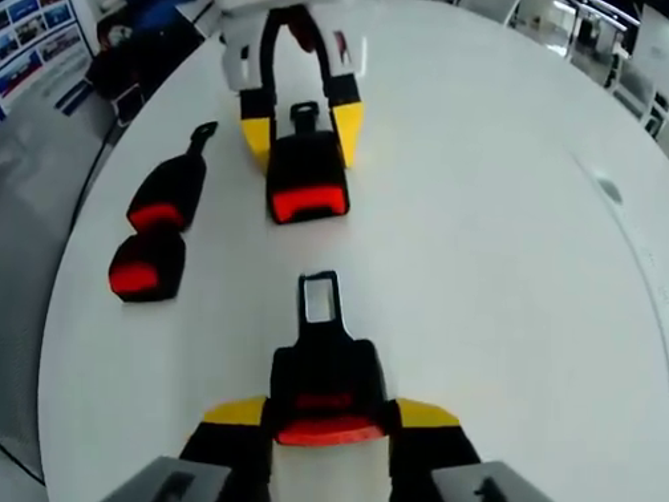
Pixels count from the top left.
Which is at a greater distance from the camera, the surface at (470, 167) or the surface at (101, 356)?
Of the surface at (470, 167) and the surface at (101, 356), the more remote from the camera is the surface at (470, 167).
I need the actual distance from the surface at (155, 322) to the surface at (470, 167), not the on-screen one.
The surface at (155, 322) and the surface at (470, 167) sit about 25.9 cm from each other.
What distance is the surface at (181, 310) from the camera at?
The surface at (181, 310) is at a depth of 15.4 cm.
